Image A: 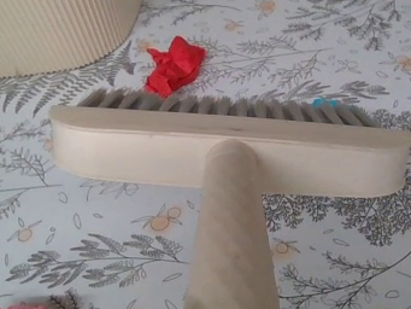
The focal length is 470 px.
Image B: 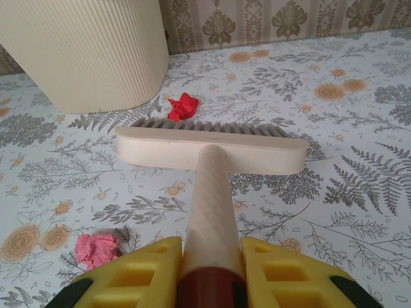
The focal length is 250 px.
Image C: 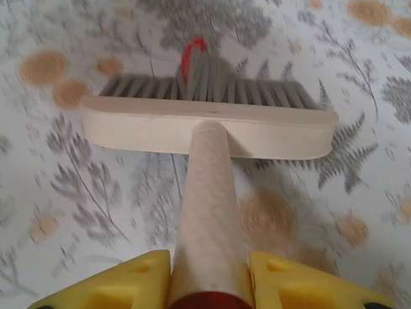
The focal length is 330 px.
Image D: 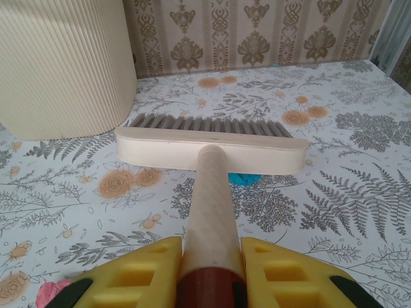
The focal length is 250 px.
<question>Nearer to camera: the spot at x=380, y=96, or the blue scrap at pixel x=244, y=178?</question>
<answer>The blue scrap at pixel x=244, y=178</answer>
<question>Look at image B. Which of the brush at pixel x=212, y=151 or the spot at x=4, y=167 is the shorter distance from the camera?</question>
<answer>The brush at pixel x=212, y=151</answer>
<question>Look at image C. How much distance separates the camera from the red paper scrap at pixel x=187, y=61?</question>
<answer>253 millimeters</answer>
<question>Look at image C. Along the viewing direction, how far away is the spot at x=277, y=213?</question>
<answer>217 millimeters</answer>
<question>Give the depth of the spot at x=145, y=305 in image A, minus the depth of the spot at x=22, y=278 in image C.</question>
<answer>65 millimeters</answer>
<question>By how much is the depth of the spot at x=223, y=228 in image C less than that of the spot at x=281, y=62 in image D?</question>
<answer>456 millimeters</answer>
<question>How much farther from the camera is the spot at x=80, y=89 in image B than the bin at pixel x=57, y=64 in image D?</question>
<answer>84 millimeters</answer>
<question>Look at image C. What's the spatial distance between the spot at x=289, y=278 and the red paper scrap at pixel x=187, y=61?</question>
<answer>207 millimeters</answer>
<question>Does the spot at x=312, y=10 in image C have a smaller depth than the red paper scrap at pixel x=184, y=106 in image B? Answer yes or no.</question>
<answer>Yes</answer>
